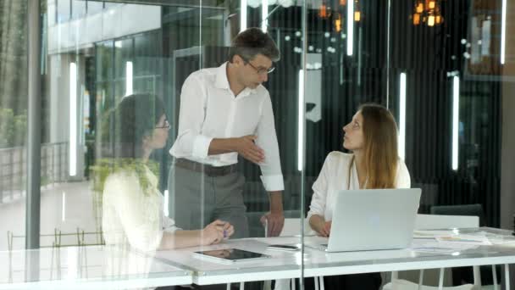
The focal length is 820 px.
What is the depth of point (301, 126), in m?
3.125
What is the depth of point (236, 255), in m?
2.860
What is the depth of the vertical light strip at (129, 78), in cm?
267.0
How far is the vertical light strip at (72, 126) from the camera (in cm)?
260.4
